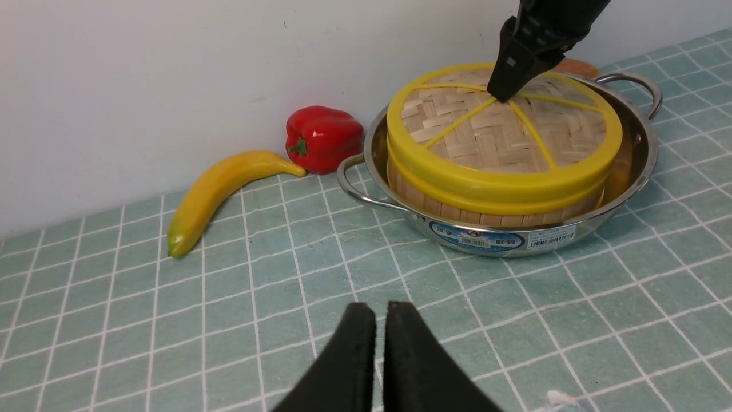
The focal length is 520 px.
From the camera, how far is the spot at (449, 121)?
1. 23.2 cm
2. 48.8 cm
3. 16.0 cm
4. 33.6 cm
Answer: 2
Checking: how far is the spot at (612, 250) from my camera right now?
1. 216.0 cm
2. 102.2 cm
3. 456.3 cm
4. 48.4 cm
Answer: 4
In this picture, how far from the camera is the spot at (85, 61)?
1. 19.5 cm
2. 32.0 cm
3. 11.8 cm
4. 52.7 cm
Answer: 4
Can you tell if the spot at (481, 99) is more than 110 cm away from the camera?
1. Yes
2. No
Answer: 2
